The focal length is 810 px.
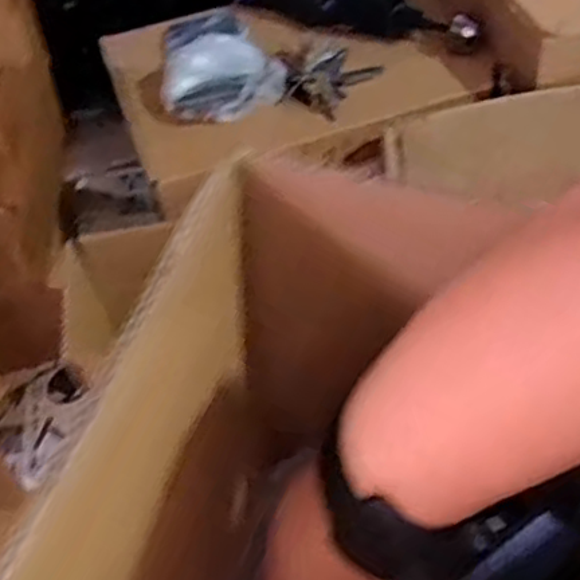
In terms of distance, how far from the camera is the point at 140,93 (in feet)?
2.643

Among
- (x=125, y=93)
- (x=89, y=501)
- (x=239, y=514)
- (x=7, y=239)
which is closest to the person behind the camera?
(x=89, y=501)

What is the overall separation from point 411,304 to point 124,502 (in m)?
0.142

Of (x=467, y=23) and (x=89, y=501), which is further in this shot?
(x=467, y=23)

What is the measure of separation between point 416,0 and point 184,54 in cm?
28.9

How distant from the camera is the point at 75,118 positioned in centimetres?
99.6

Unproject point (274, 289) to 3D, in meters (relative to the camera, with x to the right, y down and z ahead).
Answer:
(-0.007, -0.001, 0.366)

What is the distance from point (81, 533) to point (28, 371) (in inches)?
25.20

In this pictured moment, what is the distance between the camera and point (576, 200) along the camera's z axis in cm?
24.1

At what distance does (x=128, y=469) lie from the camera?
11.65 inches

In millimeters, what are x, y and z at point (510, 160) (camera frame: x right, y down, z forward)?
(205, -121, 740)

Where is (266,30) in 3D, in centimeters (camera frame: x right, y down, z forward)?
(-2.4, -26.6, 81.9)

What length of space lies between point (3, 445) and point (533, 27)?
0.657 meters

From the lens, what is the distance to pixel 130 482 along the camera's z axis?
297 millimetres

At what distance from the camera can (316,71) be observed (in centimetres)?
79.4

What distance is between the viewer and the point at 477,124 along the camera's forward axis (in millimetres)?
725

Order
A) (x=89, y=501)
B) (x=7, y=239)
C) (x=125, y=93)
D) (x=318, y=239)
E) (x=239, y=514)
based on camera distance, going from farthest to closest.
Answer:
1. (x=125, y=93)
2. (x=7, y=239)
3. (x=239, y=514)
4. (x=318, y=239)
5. (x=89, y=501)

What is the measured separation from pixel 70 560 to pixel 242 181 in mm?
148

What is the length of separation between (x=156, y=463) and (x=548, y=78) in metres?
0.581

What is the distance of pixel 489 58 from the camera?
2.584 ft

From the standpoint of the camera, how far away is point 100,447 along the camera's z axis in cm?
29.1

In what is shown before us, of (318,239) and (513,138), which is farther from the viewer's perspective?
(513,138)

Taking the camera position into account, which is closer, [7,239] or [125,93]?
[7,239]
